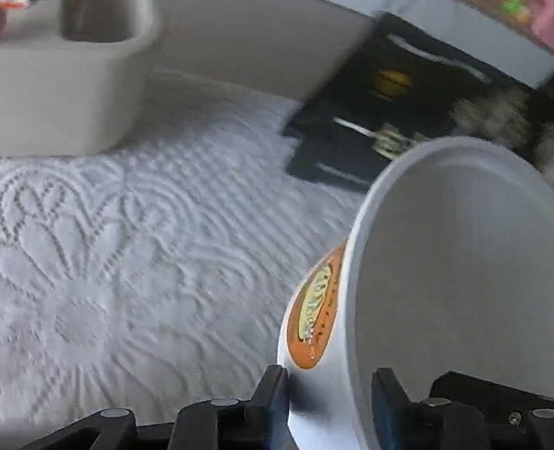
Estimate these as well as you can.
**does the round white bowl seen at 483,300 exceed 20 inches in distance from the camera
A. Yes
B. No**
B. No

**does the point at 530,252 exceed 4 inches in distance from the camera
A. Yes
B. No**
A. Yes

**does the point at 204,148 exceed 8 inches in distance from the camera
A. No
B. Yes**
B. Yes

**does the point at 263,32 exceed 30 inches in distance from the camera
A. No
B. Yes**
B. Yes

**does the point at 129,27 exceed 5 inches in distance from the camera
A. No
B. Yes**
B. Yes

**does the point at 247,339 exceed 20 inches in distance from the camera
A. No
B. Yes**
A. No

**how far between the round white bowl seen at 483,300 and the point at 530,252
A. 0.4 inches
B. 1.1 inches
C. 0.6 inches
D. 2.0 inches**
B. 1.1 inches

